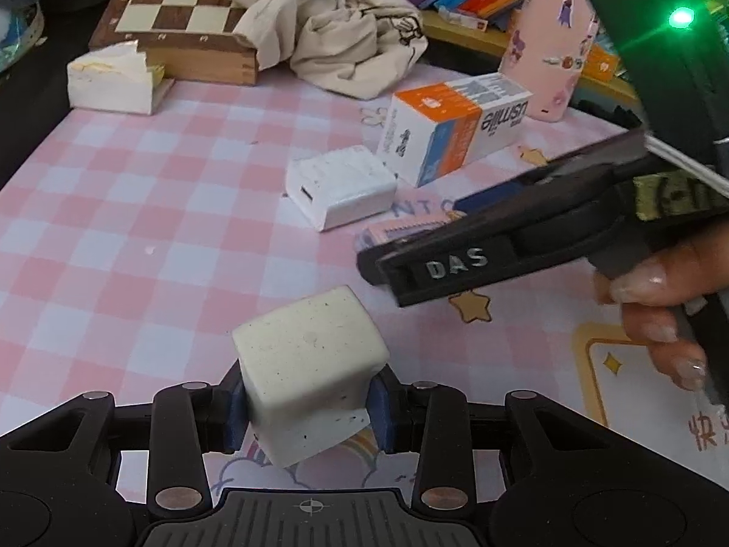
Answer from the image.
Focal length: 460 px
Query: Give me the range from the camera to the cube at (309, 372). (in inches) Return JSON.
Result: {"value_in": 4.6}
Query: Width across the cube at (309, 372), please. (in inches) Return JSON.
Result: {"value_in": 1.6}
